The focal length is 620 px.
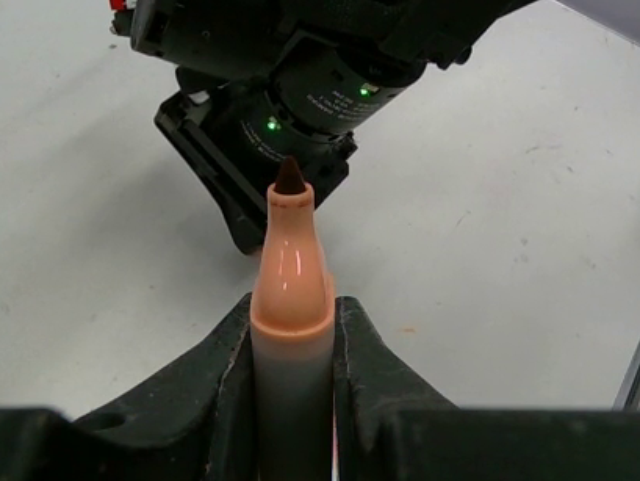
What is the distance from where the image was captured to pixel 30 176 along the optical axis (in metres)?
0.437

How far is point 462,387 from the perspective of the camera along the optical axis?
39.8 cm

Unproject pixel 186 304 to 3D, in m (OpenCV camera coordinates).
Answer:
(-0.086, 0.042, 0.400)

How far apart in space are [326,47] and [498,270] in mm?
264

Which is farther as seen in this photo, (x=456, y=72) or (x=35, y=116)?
(x=456, y=72)

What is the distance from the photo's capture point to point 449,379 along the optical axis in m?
0.399

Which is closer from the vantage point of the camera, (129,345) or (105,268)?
(129,345)

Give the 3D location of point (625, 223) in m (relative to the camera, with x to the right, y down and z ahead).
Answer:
(0.252, -0.014, 0.502)

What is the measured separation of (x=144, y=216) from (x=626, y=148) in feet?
1.399

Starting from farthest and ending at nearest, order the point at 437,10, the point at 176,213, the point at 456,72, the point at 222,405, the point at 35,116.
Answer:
the point at 456,72, the point at 35,116, the point at 176,213, the point at 437,10, the point at 222,405

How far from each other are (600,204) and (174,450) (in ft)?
1.676

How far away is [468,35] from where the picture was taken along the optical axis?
228mm

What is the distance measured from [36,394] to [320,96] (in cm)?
23.8

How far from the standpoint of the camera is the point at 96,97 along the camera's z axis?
1.597 feet

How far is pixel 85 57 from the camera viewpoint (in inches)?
20.05

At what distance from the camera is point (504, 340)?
16.62 inches

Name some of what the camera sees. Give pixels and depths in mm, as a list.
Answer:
- orange marker (291, 270): 97 mm

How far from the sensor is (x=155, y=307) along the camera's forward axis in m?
0.395
